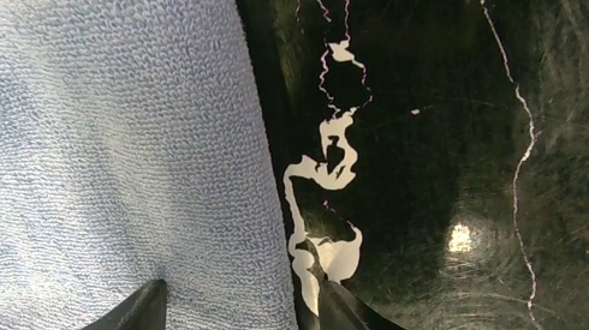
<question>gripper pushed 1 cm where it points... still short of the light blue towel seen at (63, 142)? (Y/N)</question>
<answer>Y</answer>
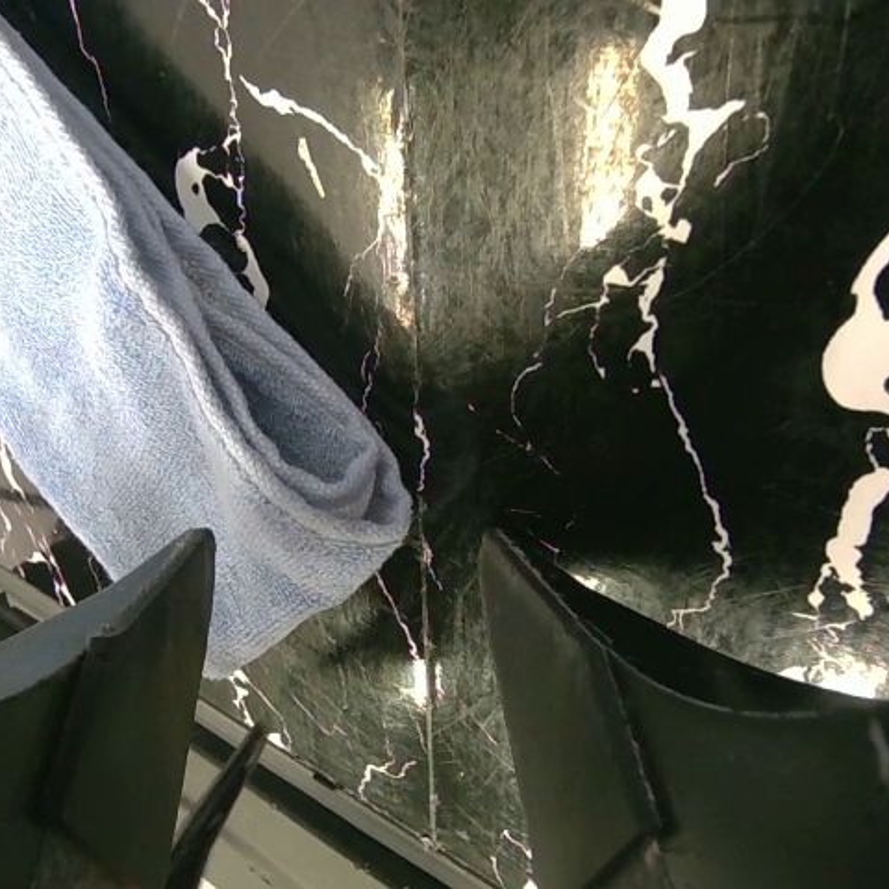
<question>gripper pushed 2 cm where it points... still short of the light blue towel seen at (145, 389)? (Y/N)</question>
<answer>Y</answer>
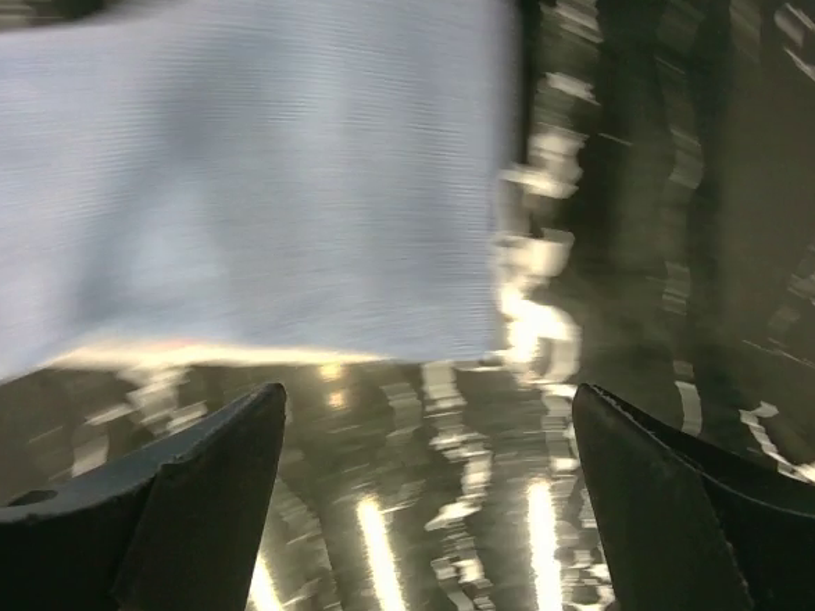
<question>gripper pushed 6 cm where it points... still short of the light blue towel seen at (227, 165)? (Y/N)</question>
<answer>Y</answer>
